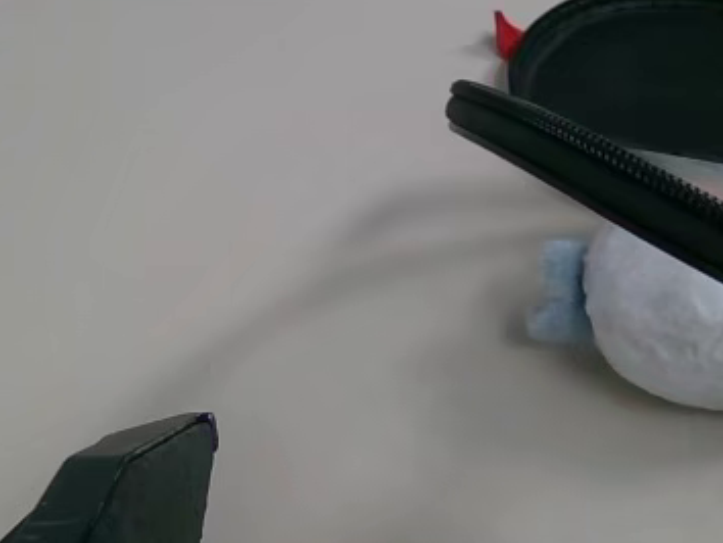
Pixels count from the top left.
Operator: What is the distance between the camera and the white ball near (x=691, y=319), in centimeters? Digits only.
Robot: 15.8
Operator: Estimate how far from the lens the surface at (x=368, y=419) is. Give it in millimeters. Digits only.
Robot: 203
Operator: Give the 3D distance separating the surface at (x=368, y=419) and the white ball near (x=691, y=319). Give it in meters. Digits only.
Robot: 0.084
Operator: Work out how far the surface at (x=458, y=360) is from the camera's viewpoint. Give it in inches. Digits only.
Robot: 8.4
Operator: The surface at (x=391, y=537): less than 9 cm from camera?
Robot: no
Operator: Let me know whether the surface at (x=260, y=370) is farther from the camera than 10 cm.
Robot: yes
